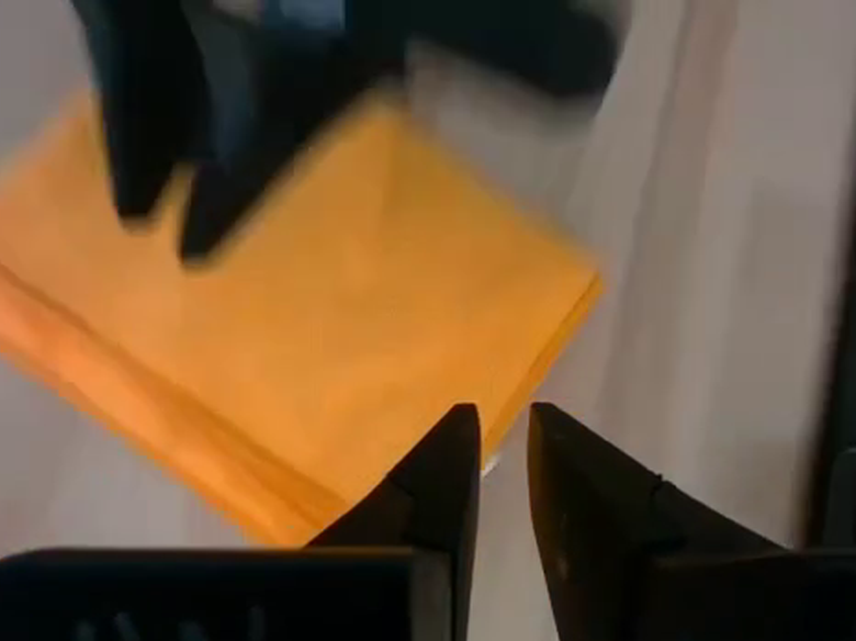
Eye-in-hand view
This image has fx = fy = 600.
fingers to the orange towel located at (390, 302) how far
In m, please. Round it. 0.13
